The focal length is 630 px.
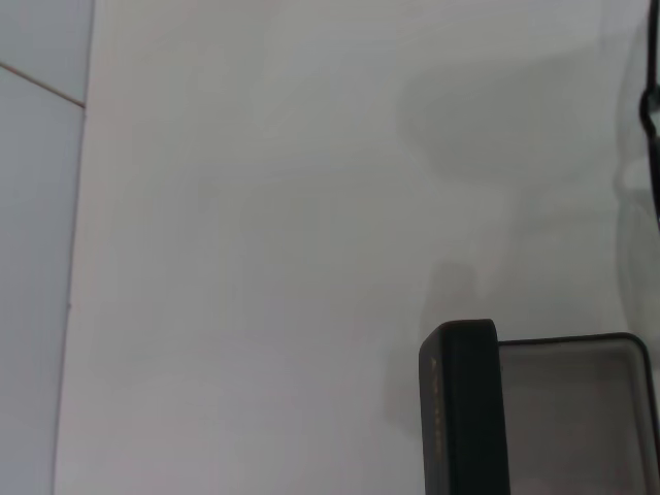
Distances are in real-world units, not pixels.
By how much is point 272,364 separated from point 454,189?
13.0 centimetres

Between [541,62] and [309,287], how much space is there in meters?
0.157

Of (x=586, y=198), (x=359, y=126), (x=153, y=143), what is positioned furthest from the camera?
(x=153, y=143)

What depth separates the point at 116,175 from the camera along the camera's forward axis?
0.435 m

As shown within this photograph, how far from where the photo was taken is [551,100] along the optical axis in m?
0.287

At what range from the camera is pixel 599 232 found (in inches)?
10.37

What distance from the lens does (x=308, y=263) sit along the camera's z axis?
1.101 ft

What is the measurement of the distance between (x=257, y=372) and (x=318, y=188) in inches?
4.14

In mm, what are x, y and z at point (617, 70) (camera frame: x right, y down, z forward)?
(127, -78, 275)

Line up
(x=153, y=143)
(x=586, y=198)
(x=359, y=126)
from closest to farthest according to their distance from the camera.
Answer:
(x=586, y=198), (x=359, y=126), (x=153, y=143)

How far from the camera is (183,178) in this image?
40.1cm

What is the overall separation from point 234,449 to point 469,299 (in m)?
0.145

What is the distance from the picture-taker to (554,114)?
0.285 m

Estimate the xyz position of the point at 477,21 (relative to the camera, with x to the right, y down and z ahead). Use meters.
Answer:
(0.077, -0.115, 0.316)

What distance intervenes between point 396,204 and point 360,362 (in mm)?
81

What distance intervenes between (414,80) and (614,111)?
0.100 m

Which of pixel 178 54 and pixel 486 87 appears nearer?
pixel 486 87

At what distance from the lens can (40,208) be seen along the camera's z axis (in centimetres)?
39.8

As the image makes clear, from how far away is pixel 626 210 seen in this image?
0.851 feet

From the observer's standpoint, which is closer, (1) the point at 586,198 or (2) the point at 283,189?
(1) the point at 586,198

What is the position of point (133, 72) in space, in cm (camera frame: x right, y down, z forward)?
(-13.4, -12.6, 44.9)

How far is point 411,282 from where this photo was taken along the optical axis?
30.0 centimetres
